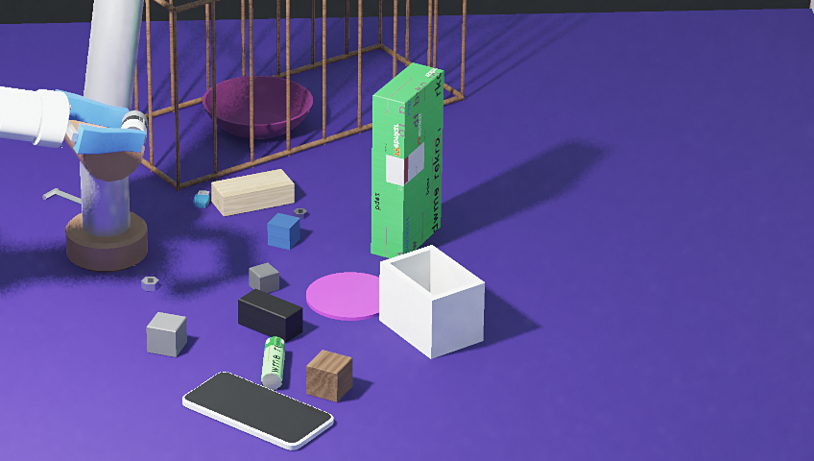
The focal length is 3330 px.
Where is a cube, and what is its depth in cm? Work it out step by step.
Position in the image: (283, 230)
Edge pixels: (284, 214), (284, 248)
Apparent size = 248 - 214 = 34 px
Actual size: about 3.6 cm
Depth = focal length * actual size / apparent size = 3330 * 3.6 / 34 = 352.6 cm
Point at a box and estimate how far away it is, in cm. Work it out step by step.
Position in the image: (407, 160)
Edge pixels: (404, 254), (408, 67)
Apparent size = sqrt((408 - 404)^2 + (254 - 67)^2) = 187 px
Actual size: about 19.9 cm
Depth = focal length * actual size / apparent size = 3330 * 19.9 / 187 = 354.4 cm
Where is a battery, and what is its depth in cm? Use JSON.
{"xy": [274, 363], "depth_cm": 332.1}
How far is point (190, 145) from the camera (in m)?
3.772
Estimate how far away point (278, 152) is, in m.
3.760
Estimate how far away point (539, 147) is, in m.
3.780
